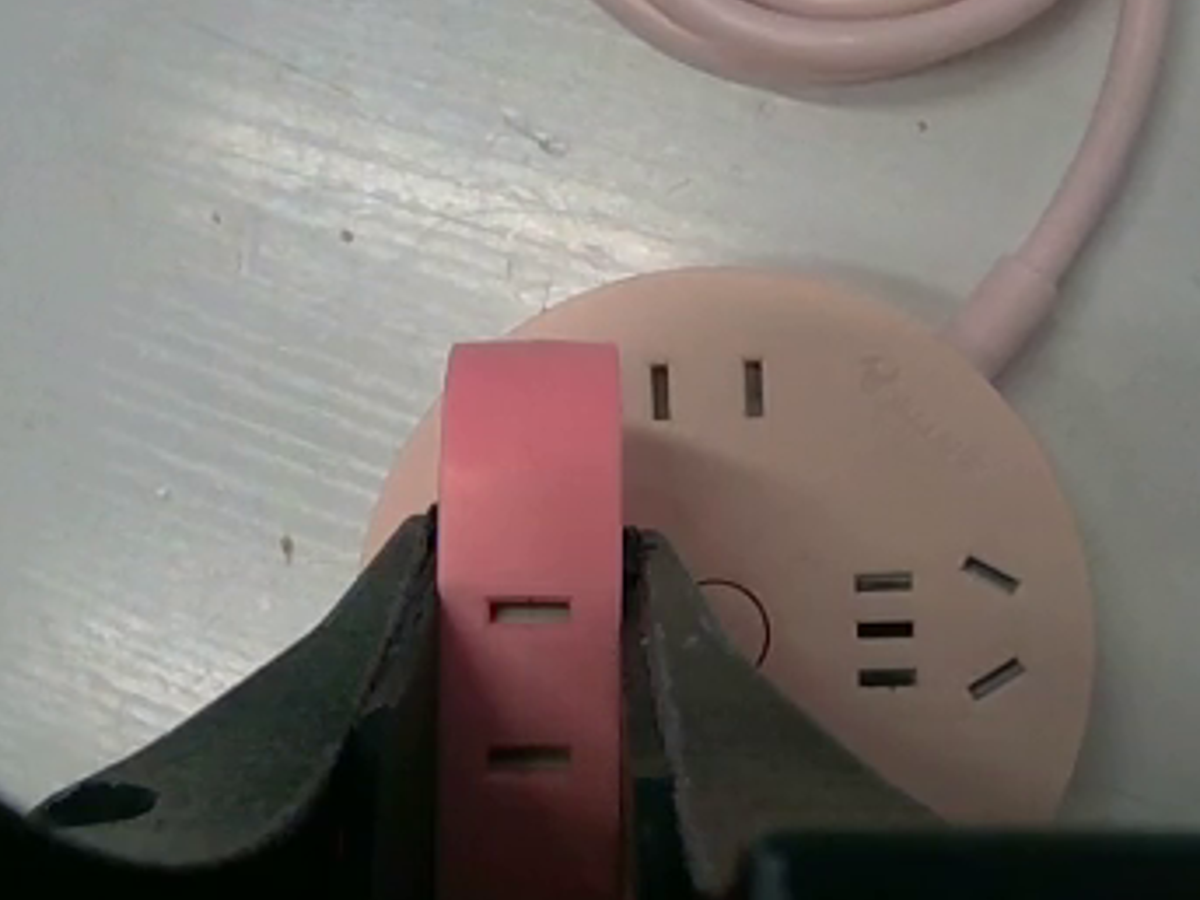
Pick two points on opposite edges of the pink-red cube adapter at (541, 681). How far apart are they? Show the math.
Actual span ~ 1.3 cm
Edge pixels: (442, 681), (620, 681)
Span in the image = 620 - 442 = 178 px
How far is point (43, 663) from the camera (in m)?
0.220
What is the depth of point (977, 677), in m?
0.179
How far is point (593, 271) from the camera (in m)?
0.216
